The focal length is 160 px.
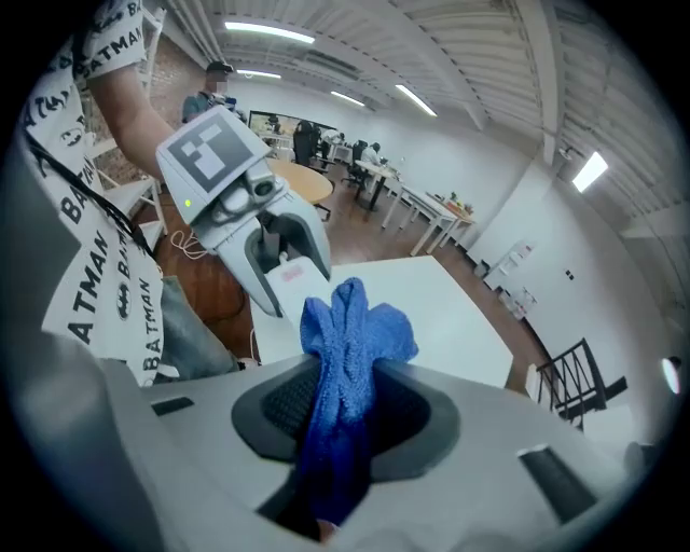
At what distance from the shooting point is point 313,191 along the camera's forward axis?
0.889 m

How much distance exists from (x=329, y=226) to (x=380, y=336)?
2.262m

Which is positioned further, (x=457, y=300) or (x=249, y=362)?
(x=249, y=362)

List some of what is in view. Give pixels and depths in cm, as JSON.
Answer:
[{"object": "cloth", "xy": [347, 346], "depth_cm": 9.3}, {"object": "strip", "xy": [289, 275], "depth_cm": 17.1}]

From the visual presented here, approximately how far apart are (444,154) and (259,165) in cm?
490.9

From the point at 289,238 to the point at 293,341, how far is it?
202 mm

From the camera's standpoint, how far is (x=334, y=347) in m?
0.094

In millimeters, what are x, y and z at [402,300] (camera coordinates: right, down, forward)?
(168, 82, 469)

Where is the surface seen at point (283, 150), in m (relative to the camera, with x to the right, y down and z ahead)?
(-1.791, -3.451, 3.738)

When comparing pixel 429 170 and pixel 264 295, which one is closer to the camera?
pixel 264 295

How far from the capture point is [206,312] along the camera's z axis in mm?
914

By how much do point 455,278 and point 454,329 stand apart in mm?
2450

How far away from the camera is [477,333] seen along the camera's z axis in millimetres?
472

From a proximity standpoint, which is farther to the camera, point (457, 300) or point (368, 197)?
point (368, 197)

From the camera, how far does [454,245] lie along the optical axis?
11.614 ft

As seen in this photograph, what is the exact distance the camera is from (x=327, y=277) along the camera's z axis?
187 millimetres

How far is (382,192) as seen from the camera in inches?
178.13

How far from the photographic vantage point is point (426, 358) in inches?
13.75
